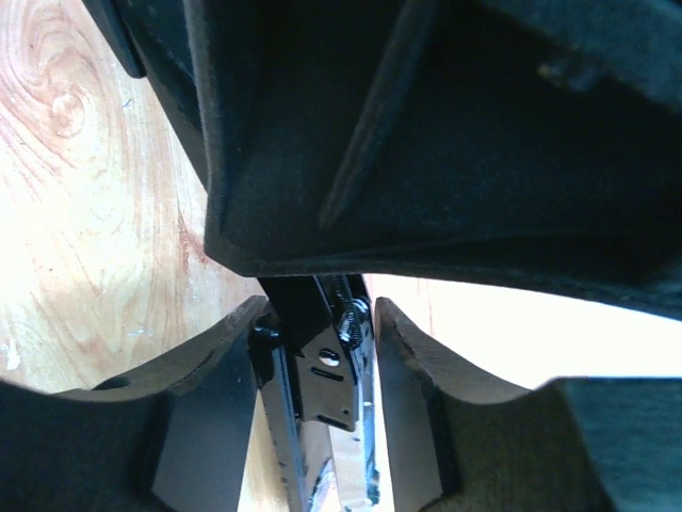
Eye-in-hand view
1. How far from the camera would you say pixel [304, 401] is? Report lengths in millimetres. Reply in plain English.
Pixel [304, 401] appears at a camera distance of 135 mm.
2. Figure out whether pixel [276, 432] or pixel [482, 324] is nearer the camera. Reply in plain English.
Checking pixel [482, 324] against pixel [276, 432], the one with less depth is pixel [276, 432].
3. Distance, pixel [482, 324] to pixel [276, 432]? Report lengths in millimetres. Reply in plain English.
Straight-line distance, pixel [482, 324] to pixel [276, 432]: 242 mm.
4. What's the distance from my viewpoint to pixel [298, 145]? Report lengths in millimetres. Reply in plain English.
The camera depth at pixel [298, 145] is 65 mm.
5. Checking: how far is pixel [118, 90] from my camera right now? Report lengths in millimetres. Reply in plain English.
The camera depth at pixel [118, 90] is 151 mm.
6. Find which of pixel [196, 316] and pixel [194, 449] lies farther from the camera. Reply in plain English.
Comparing pixel [194, 449] and pixel [196, 316], the more distant object is pixel [196, 316].
